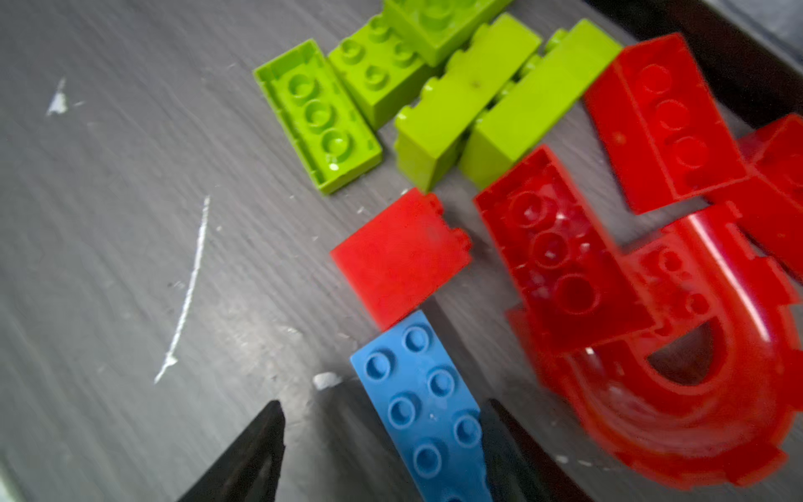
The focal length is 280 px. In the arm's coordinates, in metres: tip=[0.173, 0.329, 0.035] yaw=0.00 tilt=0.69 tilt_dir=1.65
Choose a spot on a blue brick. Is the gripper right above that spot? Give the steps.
Blue brick: pixel (416, 389)
Where the gripper would land: (382, 409)
Gap right in the image ≈ 0.013 m
Gap up in the image ≈ 0.006 m
Image right, in the arm's axes = (cos(yaw), sin(yaw)) = (cos(0.00), sin(0.00)) = (1.000, 0.000)
Image up, in the arm's axes = (-sin(yaw), cos(yaw)) = (0.000, 1.000)
Move = gap right × image right + gap up × image up = 0.013 × (1.000, 0.000) + 0.006 × (0.000, 1.000) = (0.013, 0.006) m
New position = tip + move = (0.173, 0.329) + (0.013, 0.006) = (0.186, 0.335) m
Distance to move = √(0.013² + 0.006²) = 0.014 m
Lined up (within 0.02 m)? 0.014 < 0.02, so yes
